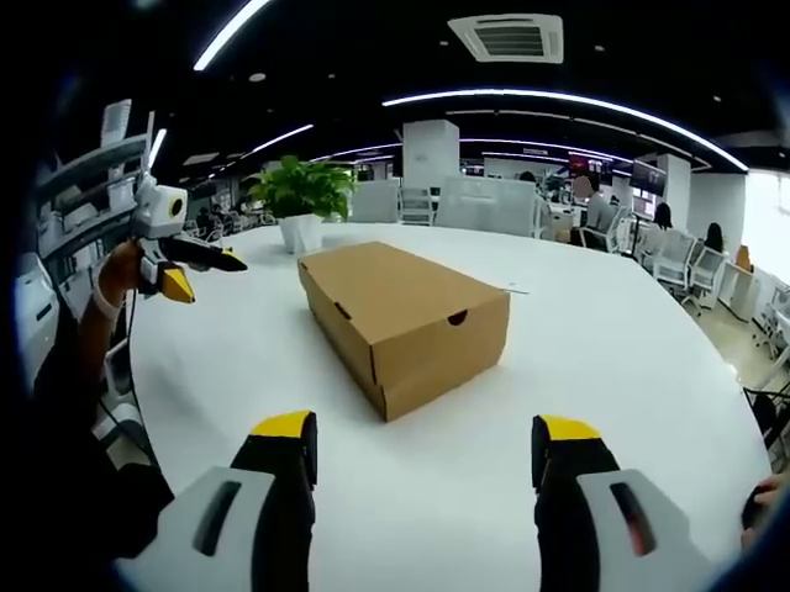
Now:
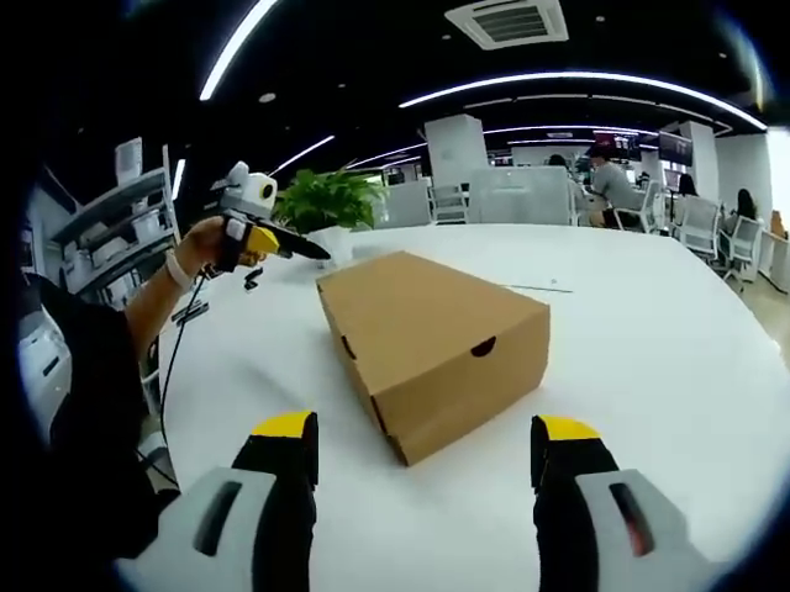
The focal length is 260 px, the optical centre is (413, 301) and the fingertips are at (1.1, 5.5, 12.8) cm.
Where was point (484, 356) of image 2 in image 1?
[457, 325]
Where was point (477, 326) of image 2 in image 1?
[449, 301]
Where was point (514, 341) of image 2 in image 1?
[479, 318]
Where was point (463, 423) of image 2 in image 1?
[435, 386]
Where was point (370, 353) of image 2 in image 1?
[364, 315]
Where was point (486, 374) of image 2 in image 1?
[455, 343]
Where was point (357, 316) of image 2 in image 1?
[344, 288]
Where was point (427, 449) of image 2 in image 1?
[404, 406]
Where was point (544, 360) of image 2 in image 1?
[503, 341]
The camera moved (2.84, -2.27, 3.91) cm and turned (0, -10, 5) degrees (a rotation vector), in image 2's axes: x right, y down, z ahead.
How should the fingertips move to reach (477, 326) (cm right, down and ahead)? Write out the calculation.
In image 1: (449, 301)
Lens distortion: small
With the camera's turn undone = (449, 301) rotated by (0, 10, -5) degrees = (497, 296)
Shift in y = 296 − 326 = -30 px
Pixels from centre = 296 − 301 = -5 px
Depth = (focal length × move down − pixels from centre × move ahead) ÷ shift = (260 × (-2.27) − (-5) × 3.91) ÷ (-30) = (-590.2 − (-19.55)) ÷ (-30) = -570.65 ÷ (-30) = 19.0 cm
Right of the camera = (x − centre x) × depth ÷ focal length = (477 − 413) × 19.0 ÷ 260 = 4.7 cm
Down from the camera = (y − centre y) × depth ÷ focal length = (326 − 301) × 19.0 ÷ 260 = 1.8 cm
Offset = (right, down, depth) − fingertips = (4.7, 1.8, 19.0) − (1.1, 5.5, 12.8) = (3.6, -3.7, 6.2) cm
If I closed now, would that point be between the fingertips? no
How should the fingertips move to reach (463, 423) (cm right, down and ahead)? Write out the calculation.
In image 1: (435, 386)
Lens distortion: too large to triangulate
Depth ≈ 19.3 cm
Right of the camera ≈ 4.1 cm
Down from the camera ≈ 10.0 cm
Offset = (right, down, depth) − fingertips = (4.1, 10.0, 19.3) − (1.1, 5.5, 12.8) = (3.0, 4.5, 6.5) cm
If I closed now, would that point be between the fingertips? no
